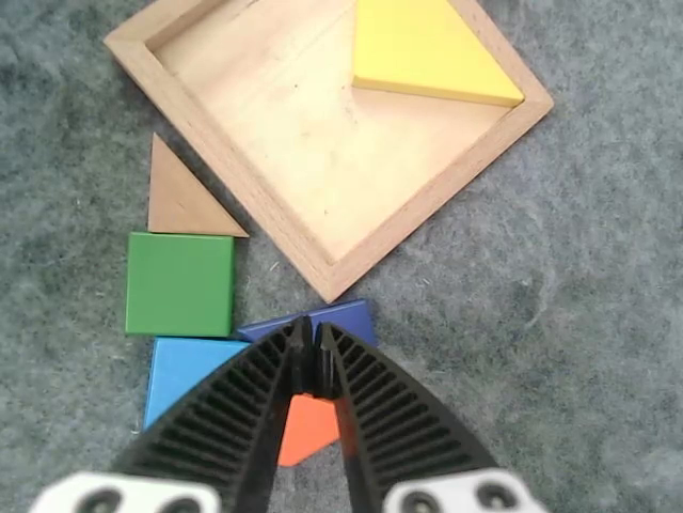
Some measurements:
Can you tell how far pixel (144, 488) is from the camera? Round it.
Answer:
around 7 cm
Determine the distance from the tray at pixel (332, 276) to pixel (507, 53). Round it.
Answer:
around 12 cm
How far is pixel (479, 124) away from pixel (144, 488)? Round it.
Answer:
around 18 cm
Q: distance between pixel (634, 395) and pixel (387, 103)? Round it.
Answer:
around 16 cm
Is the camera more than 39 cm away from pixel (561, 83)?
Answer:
no
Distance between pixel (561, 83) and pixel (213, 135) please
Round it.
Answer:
around 15 cm
